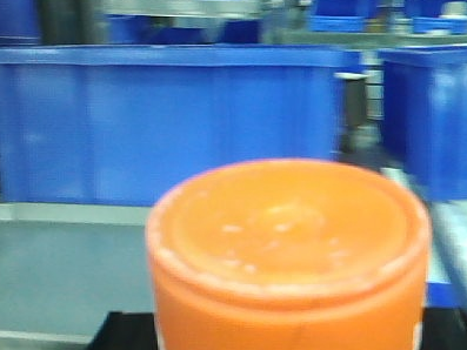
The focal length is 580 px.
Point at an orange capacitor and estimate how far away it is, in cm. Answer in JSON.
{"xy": [287, 315], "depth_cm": 7.3}
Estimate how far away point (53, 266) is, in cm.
46.6
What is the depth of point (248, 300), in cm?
7.3
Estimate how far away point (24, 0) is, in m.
1.019
